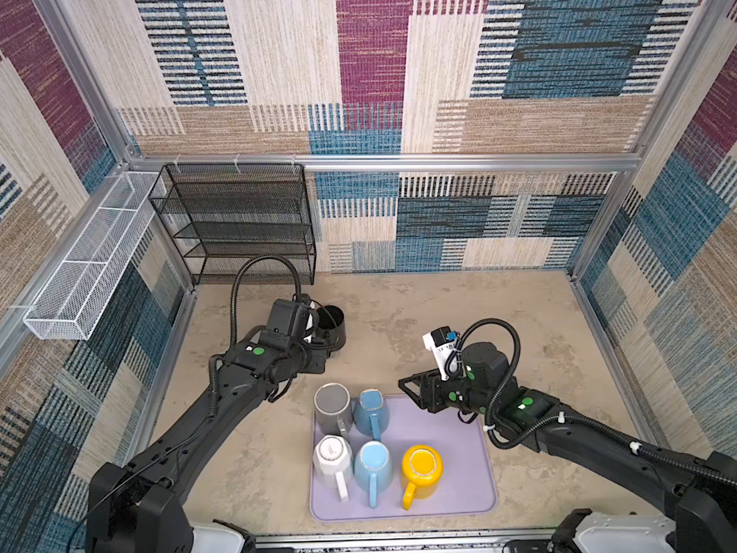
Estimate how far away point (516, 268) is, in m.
1.270
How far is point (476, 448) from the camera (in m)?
0.890
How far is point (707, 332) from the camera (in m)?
0.793
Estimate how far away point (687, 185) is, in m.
0.833
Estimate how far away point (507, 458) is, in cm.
88.3
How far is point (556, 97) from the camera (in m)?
0.873
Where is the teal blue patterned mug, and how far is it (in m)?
(371, 415), 0.848 m
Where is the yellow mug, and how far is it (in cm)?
(423, 466), 77.1 cm
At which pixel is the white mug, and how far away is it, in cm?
(332, 460), 76.9 cm
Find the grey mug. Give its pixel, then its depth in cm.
(332, 402), 84.6 cm
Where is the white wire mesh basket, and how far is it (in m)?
(84, 280), 0.958 m
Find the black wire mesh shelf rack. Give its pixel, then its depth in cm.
(231, 223), 112.2 cm
